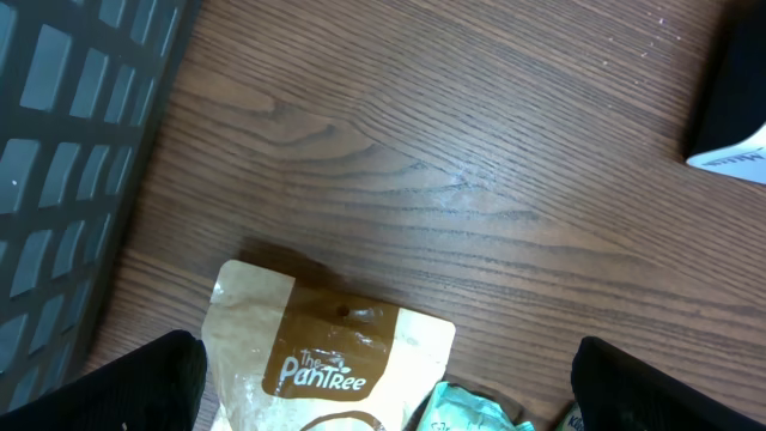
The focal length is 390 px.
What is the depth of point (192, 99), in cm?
23.9
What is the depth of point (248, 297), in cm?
22.9
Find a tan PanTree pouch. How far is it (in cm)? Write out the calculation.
Location: (328, 358)
Opposite edges: (202, 338), (422, 399)
Apparent span = √((422 - 202)² + (399 - 338)²) = 228 px
Actual span ≈ 14.2 cm
Distance from the camera = focal length · actual span / apparent span = 390 · 14.2 / 228 = 24.3 cm
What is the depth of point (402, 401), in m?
0.25
